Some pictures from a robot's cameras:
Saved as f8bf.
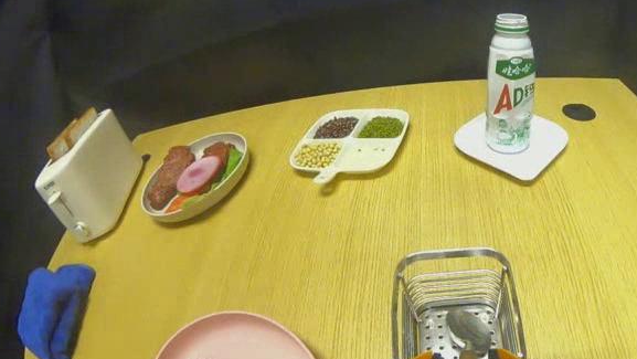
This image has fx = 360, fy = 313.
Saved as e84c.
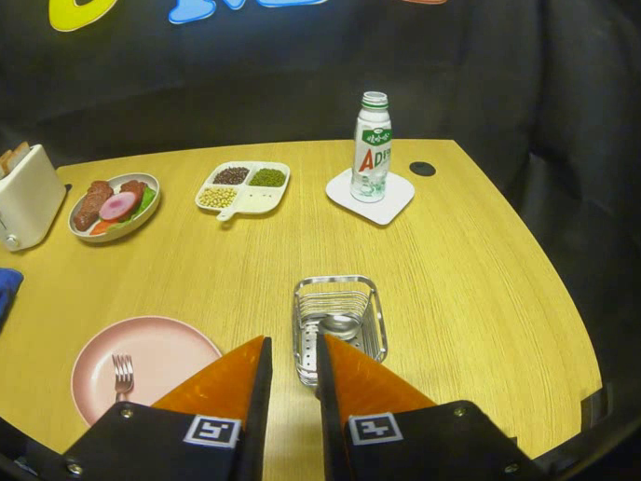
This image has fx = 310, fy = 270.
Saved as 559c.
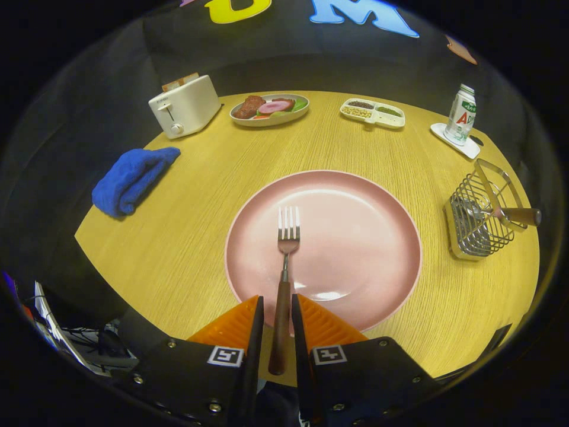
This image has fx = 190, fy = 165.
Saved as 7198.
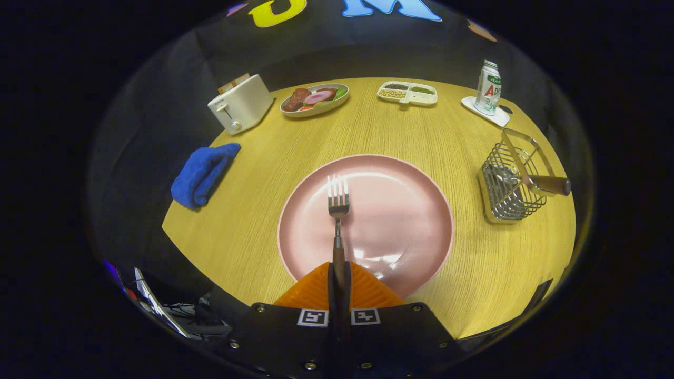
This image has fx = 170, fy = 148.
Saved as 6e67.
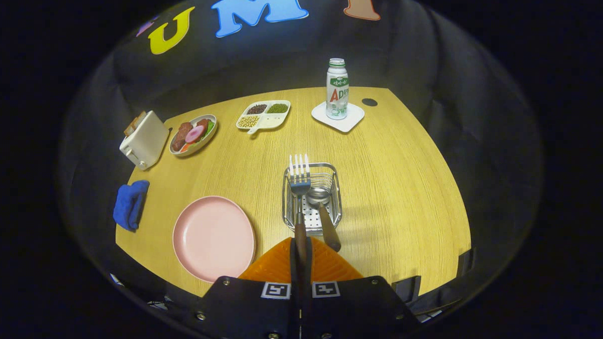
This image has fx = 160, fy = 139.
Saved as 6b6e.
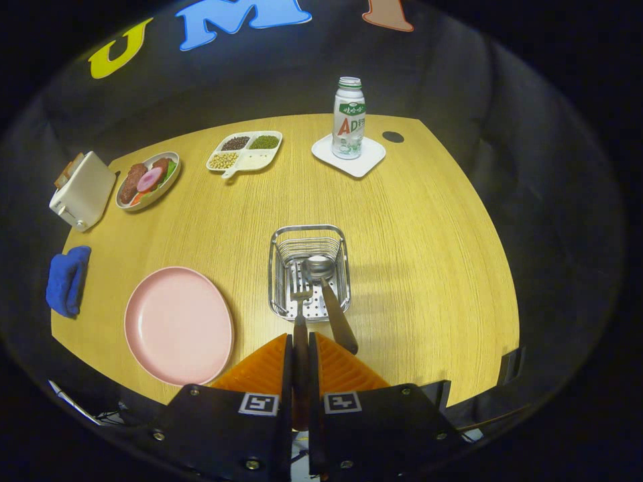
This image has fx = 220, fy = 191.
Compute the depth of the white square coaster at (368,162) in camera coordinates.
Roughly 16.5 inches from the viewpoint.
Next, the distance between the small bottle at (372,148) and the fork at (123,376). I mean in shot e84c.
Roughly 19.2 inches.
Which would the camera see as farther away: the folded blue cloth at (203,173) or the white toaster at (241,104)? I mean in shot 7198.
The white toaster.
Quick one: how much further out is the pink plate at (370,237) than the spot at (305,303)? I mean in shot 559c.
Just about 3.1 inches.
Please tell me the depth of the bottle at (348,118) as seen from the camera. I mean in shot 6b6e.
The camera is 12.8 inches from the bottle at (348,118).
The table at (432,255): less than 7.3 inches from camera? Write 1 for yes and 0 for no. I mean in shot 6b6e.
0
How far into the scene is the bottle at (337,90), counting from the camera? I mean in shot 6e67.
It's 14.0 inches away.
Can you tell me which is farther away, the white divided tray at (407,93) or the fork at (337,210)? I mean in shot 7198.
Probably the white divided tray.
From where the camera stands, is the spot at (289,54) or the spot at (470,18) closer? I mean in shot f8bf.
The spot at (470,18).
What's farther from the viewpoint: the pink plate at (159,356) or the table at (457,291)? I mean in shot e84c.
The table sits farther back.
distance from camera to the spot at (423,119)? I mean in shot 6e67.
The depth is 25.2 inches.
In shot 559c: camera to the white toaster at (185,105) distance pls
Its depth is about 13.8 inches.
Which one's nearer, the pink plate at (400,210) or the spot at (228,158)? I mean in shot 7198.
The pink plate at (400,210) is closer to the camera.
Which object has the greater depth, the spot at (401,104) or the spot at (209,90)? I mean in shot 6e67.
The spot at (209,90) is the farther one.
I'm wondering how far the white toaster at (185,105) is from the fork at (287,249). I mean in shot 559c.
That's roughly 17.3 inches.
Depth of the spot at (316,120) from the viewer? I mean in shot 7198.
I'd say 15.1 inches.
